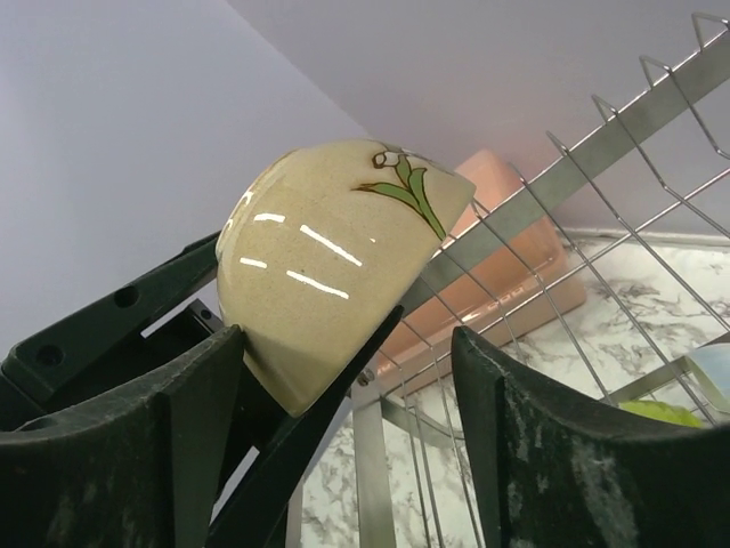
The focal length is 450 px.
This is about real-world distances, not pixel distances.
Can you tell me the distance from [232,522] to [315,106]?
780mm

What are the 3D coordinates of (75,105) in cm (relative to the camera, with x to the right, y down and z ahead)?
(-43.6, -25.6, 65.8)

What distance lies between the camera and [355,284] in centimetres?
13.4

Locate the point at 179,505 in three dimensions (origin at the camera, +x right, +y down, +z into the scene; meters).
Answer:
(-0.041, 0.050, 0.097)

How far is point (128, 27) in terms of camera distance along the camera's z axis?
0.675m

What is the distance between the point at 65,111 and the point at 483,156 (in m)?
0.623

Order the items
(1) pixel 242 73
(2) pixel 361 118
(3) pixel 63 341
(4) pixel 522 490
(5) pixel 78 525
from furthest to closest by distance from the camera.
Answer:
(2) pixel 361 118, (1) pixel 242 73, (3) pixel 63 341, (4) pixel 522 490, (5) pixel 78 525

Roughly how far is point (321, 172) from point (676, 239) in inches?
24.97

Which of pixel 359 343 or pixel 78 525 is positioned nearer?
pixel 78 525

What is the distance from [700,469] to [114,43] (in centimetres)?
84.0

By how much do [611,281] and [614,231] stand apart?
3.81 inches

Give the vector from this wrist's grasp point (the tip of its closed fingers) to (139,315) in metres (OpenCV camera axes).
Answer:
(-0.085, -0.004, 0.027)

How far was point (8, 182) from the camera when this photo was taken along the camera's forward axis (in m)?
0.633

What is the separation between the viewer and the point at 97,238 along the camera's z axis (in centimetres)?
69.4

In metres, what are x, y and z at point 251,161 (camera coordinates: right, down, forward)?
(-0.207, -0.204, 0.788)

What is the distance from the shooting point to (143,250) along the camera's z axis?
727 millimetres

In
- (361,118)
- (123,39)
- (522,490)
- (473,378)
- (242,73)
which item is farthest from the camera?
(361,118)

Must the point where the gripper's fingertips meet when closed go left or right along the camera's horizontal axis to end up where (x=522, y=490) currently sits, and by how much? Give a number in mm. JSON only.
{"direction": "right", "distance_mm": 36}

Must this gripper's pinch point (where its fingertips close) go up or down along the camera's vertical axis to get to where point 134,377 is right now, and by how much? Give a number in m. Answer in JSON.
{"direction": "down", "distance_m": 0.023}

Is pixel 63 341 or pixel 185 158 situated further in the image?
pixel 185 158

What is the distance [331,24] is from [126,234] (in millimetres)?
456

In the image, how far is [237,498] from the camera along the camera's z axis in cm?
17.1

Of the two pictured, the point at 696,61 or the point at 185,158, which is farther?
the point at 185,158

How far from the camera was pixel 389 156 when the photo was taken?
148mm

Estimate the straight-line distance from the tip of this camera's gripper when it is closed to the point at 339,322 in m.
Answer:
0.016

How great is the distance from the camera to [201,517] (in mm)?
110

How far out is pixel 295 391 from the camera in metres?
0.145
